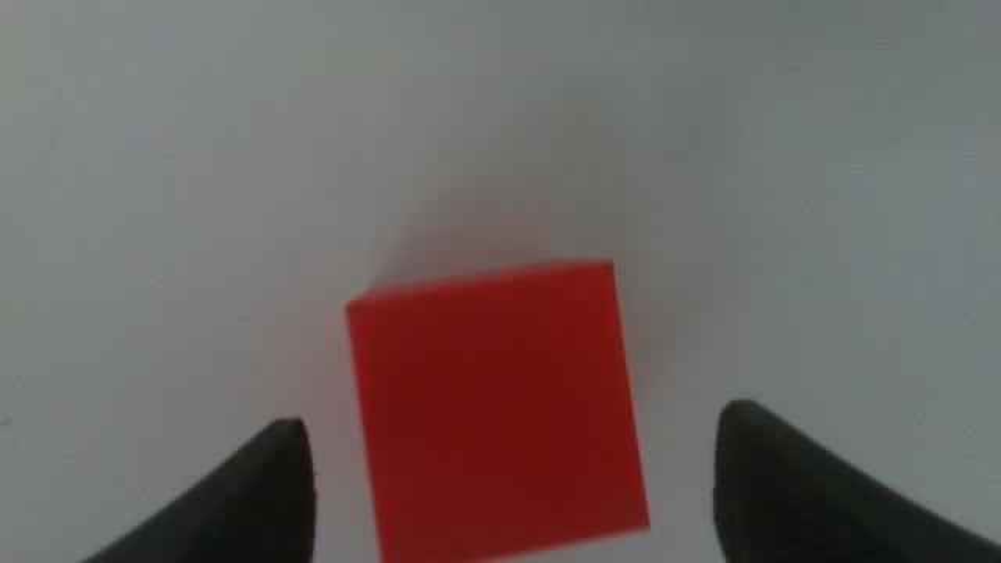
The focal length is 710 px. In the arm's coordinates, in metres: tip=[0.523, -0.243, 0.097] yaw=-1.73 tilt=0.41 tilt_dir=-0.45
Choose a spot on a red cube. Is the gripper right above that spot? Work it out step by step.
Red cube: at (499, 408)
Where the gripper would land: (513, 430)
Error right in the picture ~ -0.003 m
Error up in the picture ~ 0.005 m
Picture right, in the arm's axes = (cos(yaw), sin(yaw)) = (cos(-1.73), sin(-1.73)) = (-0.159, -0.987)
Picture up, in the arm's axes = (-sin(yaw), cos(yaw)) = (0.987, -0.159)
Move = error right * picture right + error up * picture up = -0.003 * (-0.159, -0.987) + 0.005 * (0.987, -0.159) = (0.005, 0.002) m
Goal = tip + move = (0.523, -0.243) + (0.005, 0.002) = (0.528, -0.241) m
Distance to move = sqrt(0.005**2 + 0.002**2) = 0.005 m
Lined up (within 0.02 m)? 0.005 < 0.02, so yes
